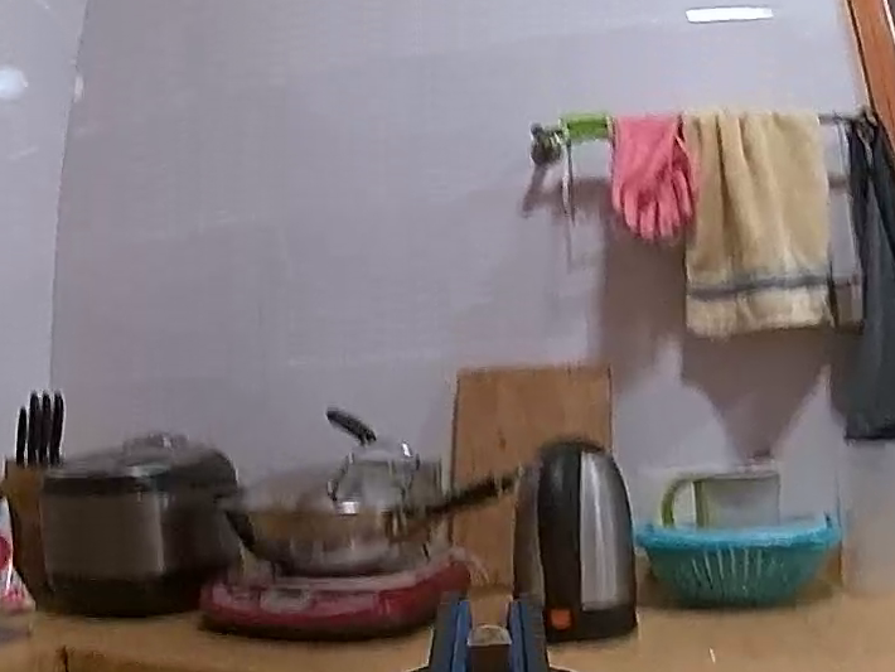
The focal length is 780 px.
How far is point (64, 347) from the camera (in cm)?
151.8
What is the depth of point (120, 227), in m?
1.49
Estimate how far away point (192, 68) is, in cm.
146.3
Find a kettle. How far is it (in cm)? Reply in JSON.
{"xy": [576, 544], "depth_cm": 84.4}
